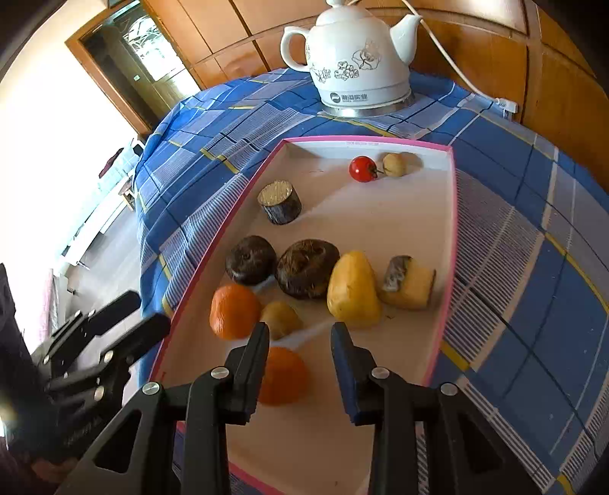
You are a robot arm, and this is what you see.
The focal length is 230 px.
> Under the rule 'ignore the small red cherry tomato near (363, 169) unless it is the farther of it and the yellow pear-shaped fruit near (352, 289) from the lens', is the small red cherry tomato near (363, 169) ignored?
no
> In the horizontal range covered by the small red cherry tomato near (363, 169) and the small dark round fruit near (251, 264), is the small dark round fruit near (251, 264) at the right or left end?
left
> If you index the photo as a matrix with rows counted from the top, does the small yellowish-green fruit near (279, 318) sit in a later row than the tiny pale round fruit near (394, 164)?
yes
